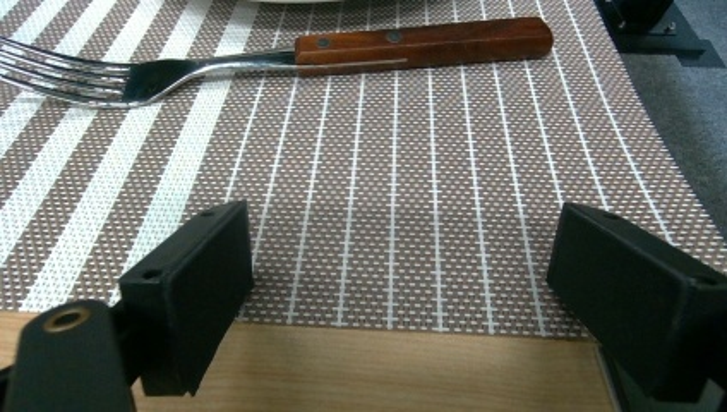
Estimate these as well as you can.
The object referred to as the wooden handle at [511, 38] is roughly ninety-seven millimetres long.
To fit around the wooden handle at [511, 38], the fingers should spread fifteen millimetres.
Taking depth into account, the placemat at [405, 172] and the wooden handle at [511, 38] are seventy millimetres apart.
Comparing the placemat at [405, 172] with the fork at [102, 84], the nearer to the camera is the placemat.
